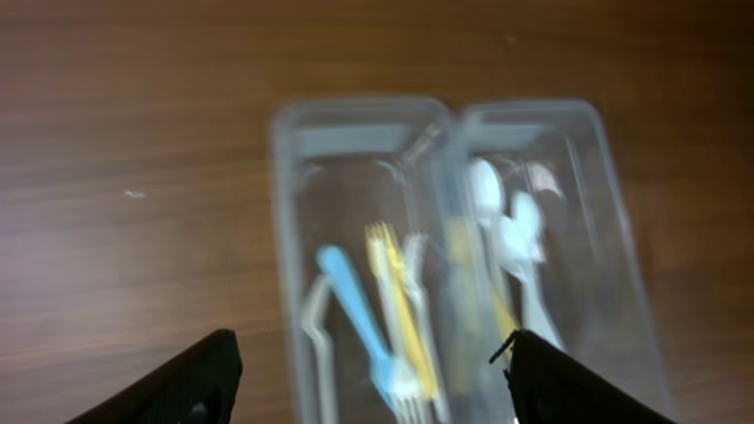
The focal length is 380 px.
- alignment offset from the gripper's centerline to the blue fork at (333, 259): Left 4 cm; down 12 cm
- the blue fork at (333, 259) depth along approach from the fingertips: 22 cm
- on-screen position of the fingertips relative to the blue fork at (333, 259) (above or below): Below
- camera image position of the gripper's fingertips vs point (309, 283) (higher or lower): Lower
